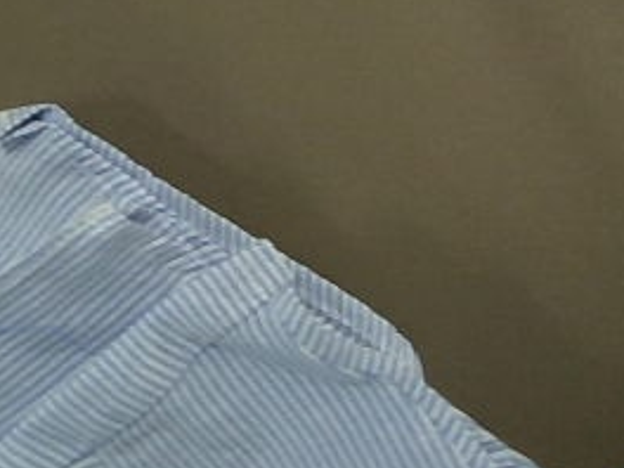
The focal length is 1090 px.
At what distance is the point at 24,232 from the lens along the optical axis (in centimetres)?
27.2

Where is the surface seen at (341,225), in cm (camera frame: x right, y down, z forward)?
(0.7, -0.2, 27.1)

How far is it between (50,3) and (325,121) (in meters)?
0.075

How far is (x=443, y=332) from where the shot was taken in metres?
0.273

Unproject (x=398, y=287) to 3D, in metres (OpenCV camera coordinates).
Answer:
(0.020, 0.013, 0.272)

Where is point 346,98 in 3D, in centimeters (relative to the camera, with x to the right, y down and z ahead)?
(0.8, -3.3, 26.6)

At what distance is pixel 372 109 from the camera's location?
266 mm

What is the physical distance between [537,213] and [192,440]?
0.322ft

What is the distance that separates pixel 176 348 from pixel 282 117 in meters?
0.062

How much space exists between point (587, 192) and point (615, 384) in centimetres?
4.5

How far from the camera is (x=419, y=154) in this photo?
26.7cm

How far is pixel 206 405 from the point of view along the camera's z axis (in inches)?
10.44

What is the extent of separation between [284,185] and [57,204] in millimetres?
57

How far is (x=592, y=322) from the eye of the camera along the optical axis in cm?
27.1

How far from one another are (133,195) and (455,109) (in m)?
0.079

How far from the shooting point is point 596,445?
27.5 cm

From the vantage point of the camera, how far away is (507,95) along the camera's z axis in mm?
264

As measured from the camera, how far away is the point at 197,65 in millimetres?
267
